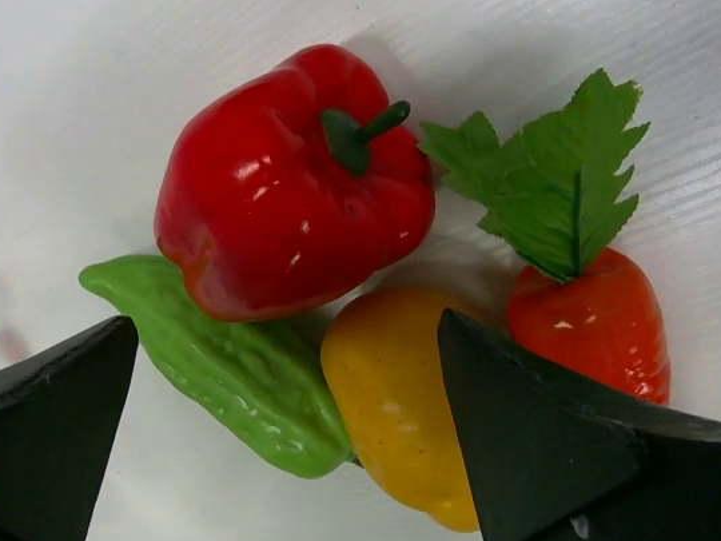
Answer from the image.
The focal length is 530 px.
Side of the gripper the carrot is on (as seen in the image): right
Carrying the carrot to the red bell pepper means a horizontal move to the left in the frame.
The vertical direction in the picture that takes the carrot to the red bell pepper is up.
